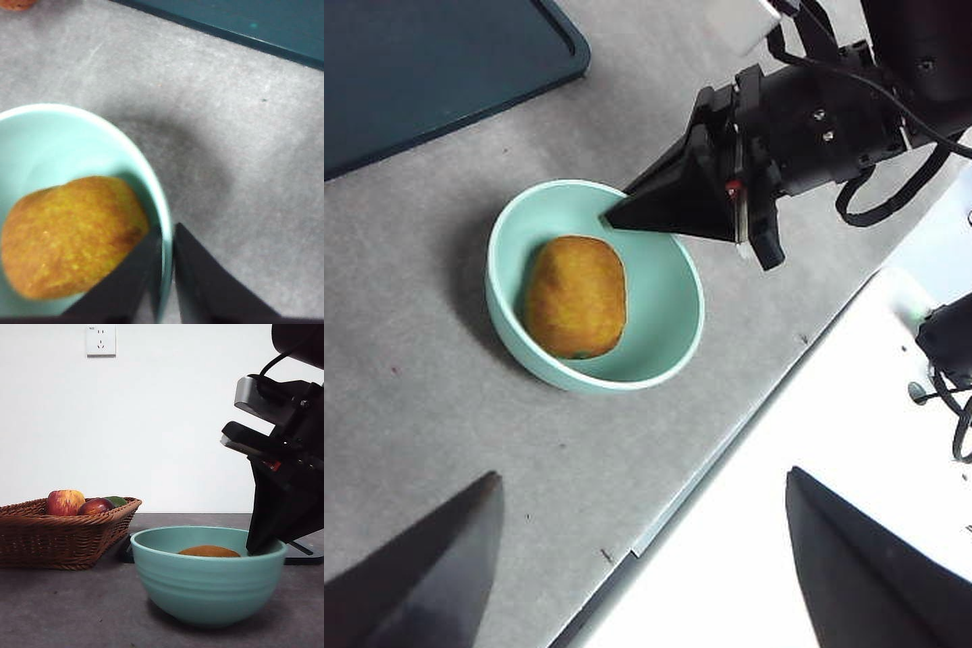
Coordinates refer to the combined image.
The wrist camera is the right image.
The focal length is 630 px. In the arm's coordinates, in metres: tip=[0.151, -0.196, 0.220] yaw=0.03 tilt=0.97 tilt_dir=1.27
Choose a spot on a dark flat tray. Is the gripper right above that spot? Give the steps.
Dark flat tray: at (372, 69)
Spot straight below the gripper: (453, 618)
Gap right in the image ~ -0.095 m
Gap up in the image ~ 0.288 m
Image right, in the arm's axes = (cos(yaw), sin(yaw)) = (cos(0.03), sin(0.03)) = (1.000, 0.030)
Image up, in the arm's axes = (-sin(yaw), cos(yaw)) = (-0.030, 1.000)
Move = gap right * image right + gap up * image up = -0.095 * (1.000, 0.030) + 0.288 * (-0.030, 1.000) = (-0.104, 0.285) m
Target = tip + move = (0.151, -0.196) + (-0.104, 0.285) = (0.047, 0.089) m
Distance to move = sqrt((-0.104)**2 + 0.285**2) = 0.303 m
Lined up (within 0.02 m)? 0.303 >= 0.02, so no
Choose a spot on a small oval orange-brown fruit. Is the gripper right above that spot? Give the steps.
Small oval orange-brown fruit: at (574, 293)
Spot straight below the gripper: (453, 618)
Gap right in the image ~ 0.027 m
Gap up in the image ~ 0.147 m
Image right, in the arm's axes = (cos(yaw), sin(yaw)) = (cos(0.03), sin(0.03)) = (1.000, 0.030)
Image up, in the arm's axes = (-sin(yaw), cos(yaw)) = (-0.030, 1.000)
Move = gap right * image right + gap up * image up = 0.027 * (1.000, 0.030) + 0.147 * (-0.030, 1.000) = (0.023, 0.148) m
Target = tip + move = (0.151, -0.196) + (0.023, 0.148) = (0.174, -0.048) m
Distance to move = sqrt(0.023**2 + 0.148**2) = 0.150 m
Lined up (within 0.02 m)? 0.150 >= 0.02, so no
